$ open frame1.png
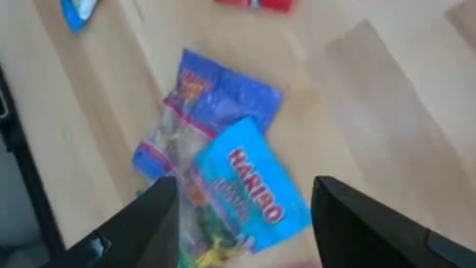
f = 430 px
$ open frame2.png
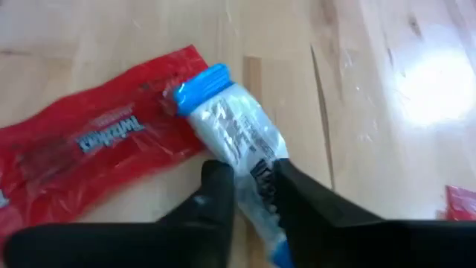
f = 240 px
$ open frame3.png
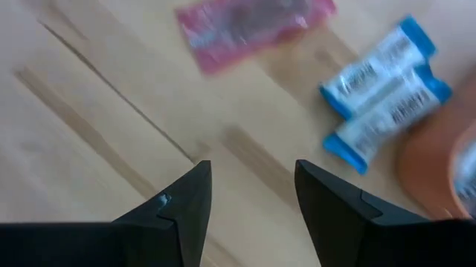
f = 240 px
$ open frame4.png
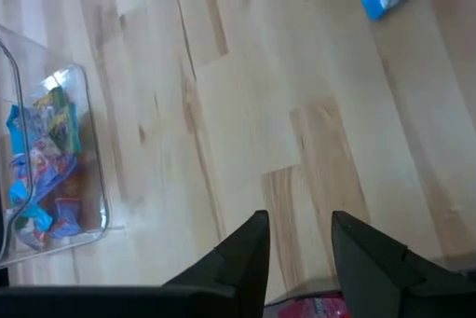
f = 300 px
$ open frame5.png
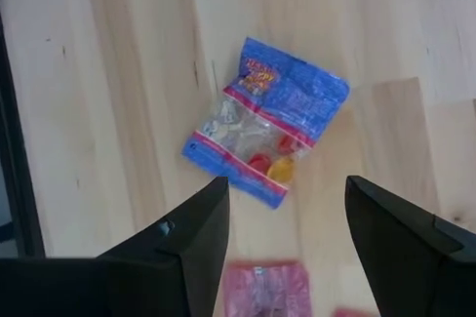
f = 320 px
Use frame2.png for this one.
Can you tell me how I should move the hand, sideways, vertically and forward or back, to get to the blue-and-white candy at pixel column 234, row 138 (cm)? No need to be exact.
left: 1 centimeter / up: 2 centimeters / back: 1 centimeter

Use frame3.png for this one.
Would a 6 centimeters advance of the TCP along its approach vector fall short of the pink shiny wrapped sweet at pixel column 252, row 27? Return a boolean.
true

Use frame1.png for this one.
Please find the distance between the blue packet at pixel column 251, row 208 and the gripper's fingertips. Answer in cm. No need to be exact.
~14 centimeters

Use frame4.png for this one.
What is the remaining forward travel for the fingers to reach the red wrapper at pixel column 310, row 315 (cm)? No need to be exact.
~7 centimeters

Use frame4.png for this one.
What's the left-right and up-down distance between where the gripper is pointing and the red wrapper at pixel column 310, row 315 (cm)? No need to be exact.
right: 2 centimeters / down: 11 centimeters

